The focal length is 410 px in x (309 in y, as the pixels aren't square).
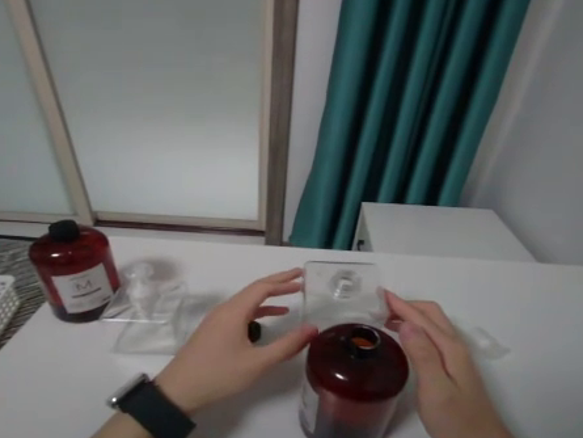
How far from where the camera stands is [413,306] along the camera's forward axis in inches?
14.75

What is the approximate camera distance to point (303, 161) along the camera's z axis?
4.442 ft

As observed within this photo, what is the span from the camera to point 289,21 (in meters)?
1.040

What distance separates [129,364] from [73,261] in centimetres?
15.0

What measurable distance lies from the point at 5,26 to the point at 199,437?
1.567 m

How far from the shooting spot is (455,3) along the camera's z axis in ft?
2.896

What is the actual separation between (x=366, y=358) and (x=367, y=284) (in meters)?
0.080

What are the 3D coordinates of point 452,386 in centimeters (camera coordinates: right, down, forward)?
(10.9, 14.7, 30.6)

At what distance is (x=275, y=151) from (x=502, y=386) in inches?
44.22

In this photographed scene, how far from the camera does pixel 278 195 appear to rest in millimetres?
1538

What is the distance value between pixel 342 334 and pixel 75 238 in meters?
0.301

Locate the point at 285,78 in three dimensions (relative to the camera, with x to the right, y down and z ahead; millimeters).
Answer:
(-17, -565, 1170)

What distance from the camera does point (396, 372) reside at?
32.0 centimetres

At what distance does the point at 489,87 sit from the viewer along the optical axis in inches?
40.68

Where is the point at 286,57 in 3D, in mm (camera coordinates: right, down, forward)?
(-16, -626, 1116)

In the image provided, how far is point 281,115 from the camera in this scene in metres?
1.273

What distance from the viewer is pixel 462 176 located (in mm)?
1265
